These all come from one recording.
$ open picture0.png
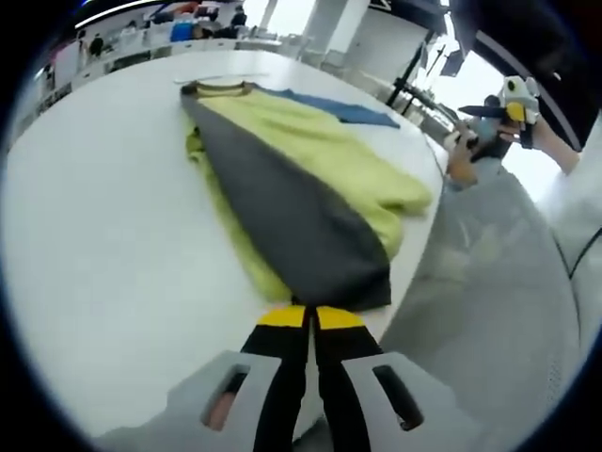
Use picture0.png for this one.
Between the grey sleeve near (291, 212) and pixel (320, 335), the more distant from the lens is the grey sleeve near (291, 212).
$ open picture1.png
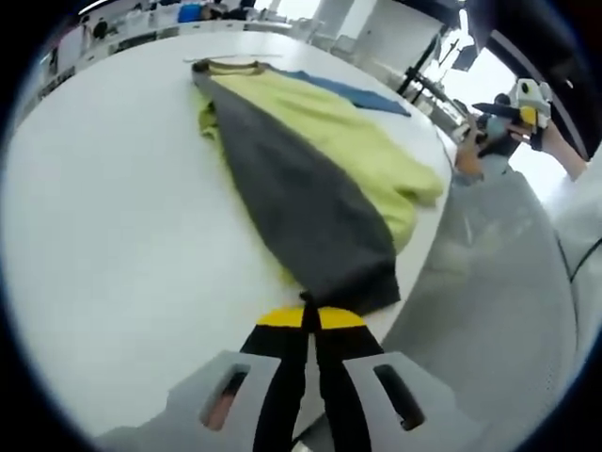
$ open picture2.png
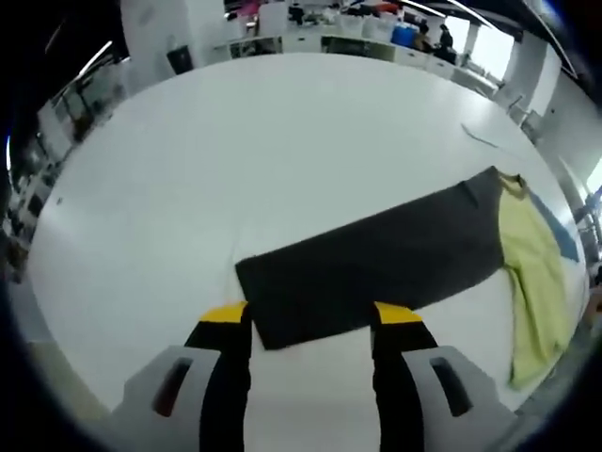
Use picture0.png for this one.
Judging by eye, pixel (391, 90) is 176.6 cm from the camera.
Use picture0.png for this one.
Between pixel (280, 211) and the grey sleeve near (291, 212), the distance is 0.8 cm.
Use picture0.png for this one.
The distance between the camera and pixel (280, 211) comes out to 15.6 cm.
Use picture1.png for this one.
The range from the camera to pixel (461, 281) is 20.0 cm.
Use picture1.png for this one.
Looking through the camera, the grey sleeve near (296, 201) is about 15.5 cm away.
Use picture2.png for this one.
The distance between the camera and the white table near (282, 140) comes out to 27.4 cm.
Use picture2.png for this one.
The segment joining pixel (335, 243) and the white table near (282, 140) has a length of 17.5 cm.
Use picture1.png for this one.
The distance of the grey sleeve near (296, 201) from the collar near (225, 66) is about 33.7 cm.
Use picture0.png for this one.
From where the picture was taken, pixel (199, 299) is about 11.2 cm away.
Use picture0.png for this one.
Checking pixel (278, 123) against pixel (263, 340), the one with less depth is pixel (263, 340).
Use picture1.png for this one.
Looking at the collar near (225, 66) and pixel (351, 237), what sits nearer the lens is pixel (351, 237).
